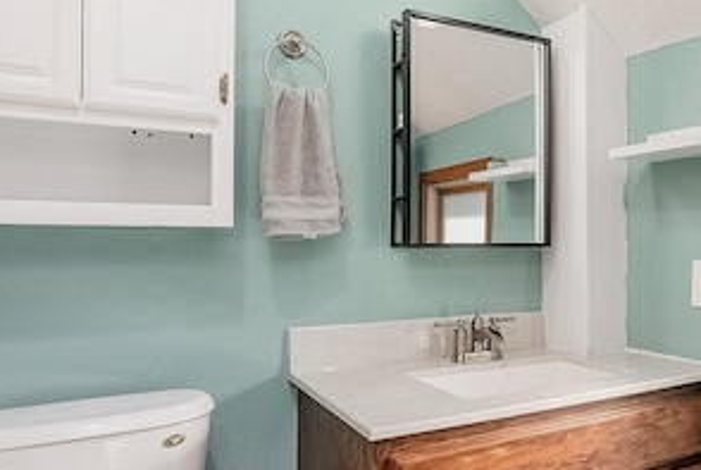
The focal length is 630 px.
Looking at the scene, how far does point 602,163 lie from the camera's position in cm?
190

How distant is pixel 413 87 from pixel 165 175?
0.69 m

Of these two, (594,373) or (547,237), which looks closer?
(594,373)

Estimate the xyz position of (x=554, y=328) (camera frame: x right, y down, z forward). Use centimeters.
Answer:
(68, 31, 200)

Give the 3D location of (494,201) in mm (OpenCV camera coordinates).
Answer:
(460, -105, 1925)

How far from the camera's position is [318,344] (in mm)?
1795

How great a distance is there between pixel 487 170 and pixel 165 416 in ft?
3.59

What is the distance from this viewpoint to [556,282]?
199 centimetres

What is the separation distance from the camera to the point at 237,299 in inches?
68.8

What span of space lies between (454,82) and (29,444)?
1343 mm

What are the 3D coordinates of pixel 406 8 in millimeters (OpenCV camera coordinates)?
(182, -671, 1887)

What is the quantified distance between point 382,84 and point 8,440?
121 centimetres

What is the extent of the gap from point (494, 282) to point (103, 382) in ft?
3.60

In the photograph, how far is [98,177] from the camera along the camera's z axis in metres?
1.66

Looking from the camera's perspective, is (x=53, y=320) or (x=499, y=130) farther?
(x=499, y=130)

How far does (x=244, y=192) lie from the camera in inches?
69.0

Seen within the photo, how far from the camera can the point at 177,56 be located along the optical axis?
5.00 feet

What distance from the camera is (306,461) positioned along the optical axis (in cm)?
172

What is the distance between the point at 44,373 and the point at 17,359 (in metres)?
0.06

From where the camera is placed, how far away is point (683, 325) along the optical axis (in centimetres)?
171

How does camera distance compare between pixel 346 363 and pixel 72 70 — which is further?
pixel 346 363
